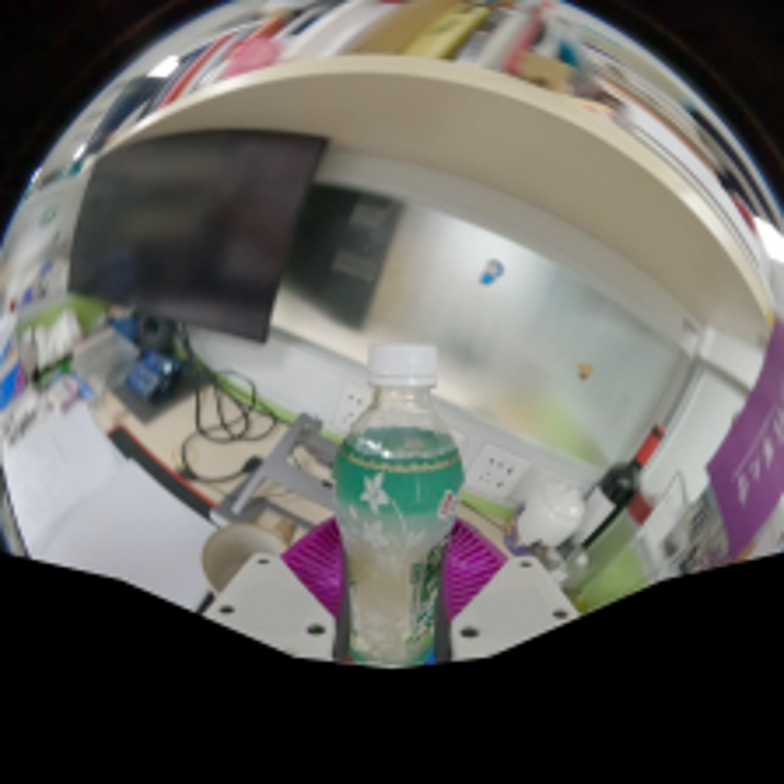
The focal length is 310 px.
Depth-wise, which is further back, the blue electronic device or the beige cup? blue electronic device
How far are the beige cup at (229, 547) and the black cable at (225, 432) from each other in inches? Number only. 10
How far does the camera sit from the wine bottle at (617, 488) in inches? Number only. 14
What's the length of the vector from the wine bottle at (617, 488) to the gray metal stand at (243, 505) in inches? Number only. 21
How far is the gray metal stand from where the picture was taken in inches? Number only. 13
